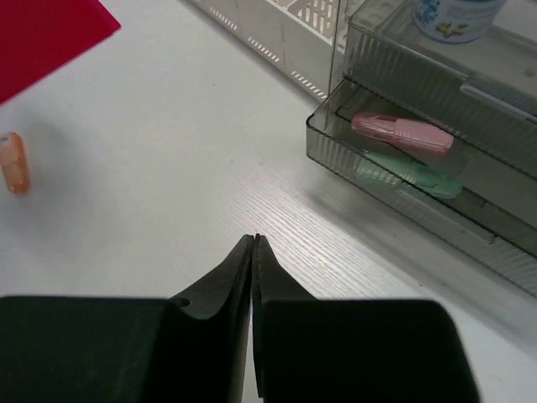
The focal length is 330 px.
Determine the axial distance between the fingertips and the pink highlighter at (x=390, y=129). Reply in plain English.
Measured along the approach axis, the fingertips are short of the pink highlighter at (x=390, y=129) by 15.5 cm.
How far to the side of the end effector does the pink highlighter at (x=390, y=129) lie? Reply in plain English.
The left-right offset of the pink highlighter at (x=390, y=129) with respect to the end effector is 11.3 cm right.
